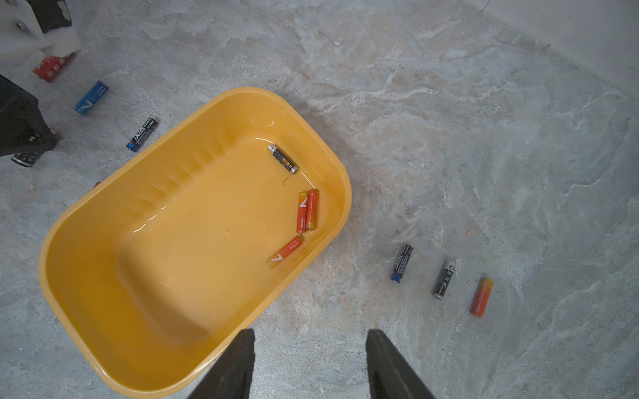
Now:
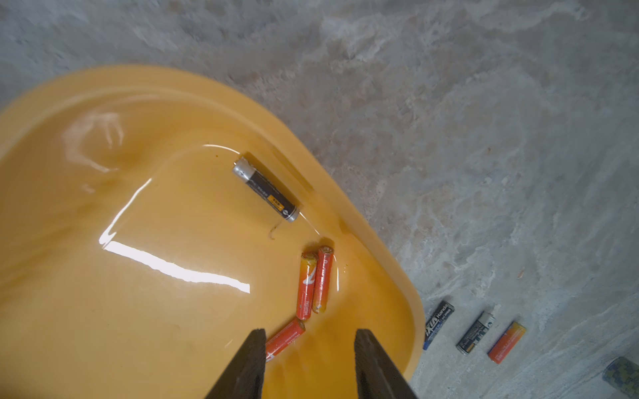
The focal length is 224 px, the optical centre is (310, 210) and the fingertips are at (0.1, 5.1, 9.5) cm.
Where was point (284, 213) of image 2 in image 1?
[290, 167]
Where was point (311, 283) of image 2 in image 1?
[304, 207]
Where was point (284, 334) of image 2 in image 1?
[289, 243]
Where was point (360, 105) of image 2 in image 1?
[326, 128]
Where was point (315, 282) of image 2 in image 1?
[307, 207]
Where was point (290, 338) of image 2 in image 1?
[293, 246]
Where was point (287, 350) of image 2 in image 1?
[290, 256]
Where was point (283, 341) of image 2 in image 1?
[288, 248]
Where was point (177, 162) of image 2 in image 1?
[245, 145]
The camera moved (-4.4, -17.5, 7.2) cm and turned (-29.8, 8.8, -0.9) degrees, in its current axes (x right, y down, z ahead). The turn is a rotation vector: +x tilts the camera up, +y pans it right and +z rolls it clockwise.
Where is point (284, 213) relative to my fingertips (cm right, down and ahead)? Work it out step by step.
Same point in image 1: (290, 167)
Lens distortion: small
Corrected for the turn = (290, 167) rotated by (29.8, -8.8, 0.9) degrees = (244, 12)
Shift in y = 12 - 213 = -201 px
Pixels from centre = 12 - 210 = -198 px
Depth = (focal length × move down - pixels from centre × move ahead) / shift = (224 × (-17.5) - (-198) × 7.2) / (-201) = (-3920 - (-1425.6)) / (-201) = -2494.4 / (-201) = 12.4 cm
Right of the camera = (x - centre x) × depth / focal length = (284 - 310) × 12.4 / 224 = -1.4 cm
Down from the camera = (y - centre y) × depth / focal length = (213 - 210) × 12.4 / 224 = 0.2 cm
From the fingertips = (right, down, depth) - fingertips = (-1.4, 0.2, 12.4) - (0.1, 5.1, 9.5) = (-1.5, -4.9, 2.9) cm
Between the fingers? no
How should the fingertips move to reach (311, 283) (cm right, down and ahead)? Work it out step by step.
Same point in image 1: (304, 207)
Lens distortion: small
Corrected for the turn = (304, 207) rotated by (29.8, -8.8, 0.9) degrees = (266, 76)
Shift in y = 76 - 283 = -207 px
Pixels from centre = 76 - 210 = -134 px
Depth = (focal length × move down - pixels from centre × move ahead) / shift = (224 × (-17.5) - (-134) × 7.2) / (-207) = (-3920 - (-964.8)) / (-207) = -2955.2 / (-207) = 14.3 cm
Right of the camera ≈ 0.1 cm
Down from the camera ≈ 4.4 cm
From the fingertips = (right, down, depth) - fingertips = (0.1, 4.4, 14.3) - (0.1, 5.1, 9.5) = (0.0, -0.7, 4.8) cm
Between the fingers? no
